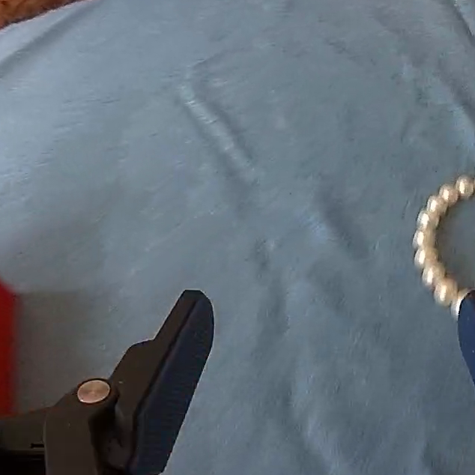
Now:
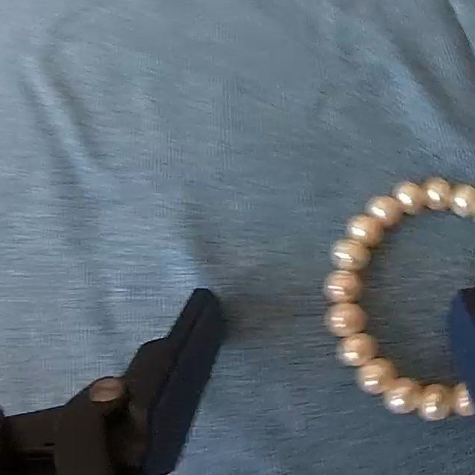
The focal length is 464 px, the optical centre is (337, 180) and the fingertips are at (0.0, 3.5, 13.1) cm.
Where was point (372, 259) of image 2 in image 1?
[441, 224]
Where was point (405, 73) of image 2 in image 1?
[459, 110]
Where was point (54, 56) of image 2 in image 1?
[205, 87]
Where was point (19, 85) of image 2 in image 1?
[179, 105]
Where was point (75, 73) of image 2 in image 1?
[225, 100]
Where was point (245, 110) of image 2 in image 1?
[355, 130]
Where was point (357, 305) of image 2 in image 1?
[433, 249]
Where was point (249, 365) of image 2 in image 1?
[364, 287]
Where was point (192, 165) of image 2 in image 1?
[322, 164]
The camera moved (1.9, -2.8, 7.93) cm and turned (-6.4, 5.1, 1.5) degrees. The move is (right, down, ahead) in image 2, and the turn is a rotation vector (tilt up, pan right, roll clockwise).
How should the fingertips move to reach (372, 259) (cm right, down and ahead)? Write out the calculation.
Same point in image 1: (441, 224)
Lens distortion: small
Without the rotation = (441, 224) rotated by (6.4, -5.1, -1.5) degrees = (398, 170)
Disparity in y = 170 - 259 = -89 px
Pixels from centre = 170 - 180 = -10 px
Depth = (focal length * move down - pixels from centre * move ahead) / disparity = (464 * (-2.8) - (-10) * 7.93) / (-89) = (-1299.2 - (-79.3)) / (-89) = -1219.9 / (-89) = 13.7 cm
Right of the camera = (x - centre x) * depth / focal length = (372 - 337) * 13.7 / 464 = 1.0 cm
Down from the camera = (y - centre y) * depth / focal length = (259 - 180) * 13.7 / 464 = 2.3 cm
From the fingertips = (right, down, depth) - fingertips = (1.0, 2.3, 13.7) - (0.0, 3.5, 13.1) = (1.0, -1.2, 0.6) cm
Between the fingers? maybe
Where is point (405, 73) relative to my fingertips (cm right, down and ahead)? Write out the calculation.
Same point in image 1: (459, 110)
Lens distortion: small
Without the rotation = (459, 110) rotated by (6.4, -5.1, -1.5) degrees = (415, 55)
Disparity in y = 55 - 73 = -18 px
Pixels from centre = 55 - 180 = -125 px
Depth = (focal length * move down - pixels from centre * move ahead) / disparity = (464 * (-2.8) - (-125) * 7.93) / (-18) = (-1299.2 - (-991.25)) / (-18) = -307.95 / (-18) = 17.1 cm
Right of the camera ≈ 2.6 cm
Down from the camera ≈ -4.1 cm
From the fingertips = (right, down, depth) - fingertips = (2.6, -4.1, 17.1) - (0.0, 3.5, 13.1) = (2.6, -7.6, 4.0) cm
Between the fingers? no
